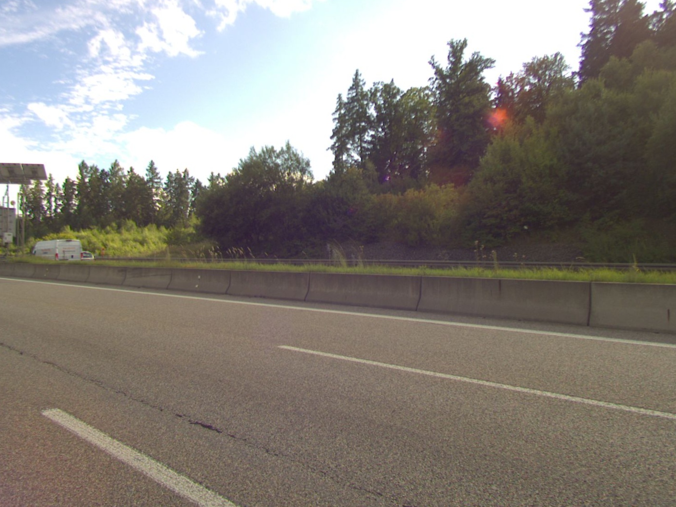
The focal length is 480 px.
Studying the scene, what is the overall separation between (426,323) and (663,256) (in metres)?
23.2

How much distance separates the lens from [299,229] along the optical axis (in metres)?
47.0

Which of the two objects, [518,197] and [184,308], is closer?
[184,308]

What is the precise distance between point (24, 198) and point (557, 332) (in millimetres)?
33729

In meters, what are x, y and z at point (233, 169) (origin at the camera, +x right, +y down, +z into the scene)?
(-11.30, -8.78, 50.37)

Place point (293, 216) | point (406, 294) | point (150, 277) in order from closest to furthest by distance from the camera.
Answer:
1. point (406, 294)
2. point (150, 277)
3. point (293, 216)

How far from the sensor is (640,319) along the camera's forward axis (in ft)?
28.6

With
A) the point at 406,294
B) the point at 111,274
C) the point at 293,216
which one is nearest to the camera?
the point at 406,294

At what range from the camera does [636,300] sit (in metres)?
8.85

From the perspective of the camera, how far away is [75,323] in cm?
972

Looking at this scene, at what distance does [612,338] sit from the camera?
26.0 feet

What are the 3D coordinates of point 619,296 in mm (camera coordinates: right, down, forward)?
(5052, 740, 9017)

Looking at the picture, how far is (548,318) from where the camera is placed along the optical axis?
377 inches

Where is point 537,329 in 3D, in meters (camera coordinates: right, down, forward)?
(3.53, 1.31, 8.82)

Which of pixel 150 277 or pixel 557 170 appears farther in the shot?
pixel 557 170

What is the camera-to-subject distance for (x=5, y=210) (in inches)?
1281

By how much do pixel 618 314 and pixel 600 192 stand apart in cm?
2556

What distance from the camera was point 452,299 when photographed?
35.8ft

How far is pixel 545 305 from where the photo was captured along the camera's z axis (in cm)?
974

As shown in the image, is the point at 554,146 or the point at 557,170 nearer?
the point at 557,170

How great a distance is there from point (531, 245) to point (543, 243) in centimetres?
73

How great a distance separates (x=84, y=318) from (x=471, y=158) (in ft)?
204

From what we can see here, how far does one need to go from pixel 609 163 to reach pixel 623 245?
21.6 ft
